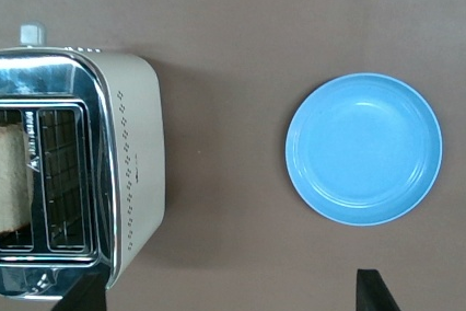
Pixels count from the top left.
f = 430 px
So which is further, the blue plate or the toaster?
The blue plate.
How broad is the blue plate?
19.7 cm.
